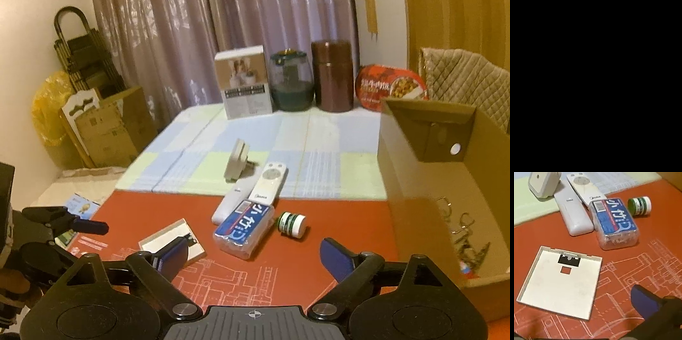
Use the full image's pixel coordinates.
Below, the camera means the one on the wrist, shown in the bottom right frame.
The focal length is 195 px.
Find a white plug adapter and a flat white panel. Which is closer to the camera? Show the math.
White plug adapter: at (542, 178), depth: about 32.8 cm
Flat white panel: at (560, 282), depth: about 24.0 cm
Compare the depths: 24.0 < 32.8
Closer: flat white panel
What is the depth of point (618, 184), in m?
0.383
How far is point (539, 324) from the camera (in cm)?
20.4
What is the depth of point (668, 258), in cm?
26.2
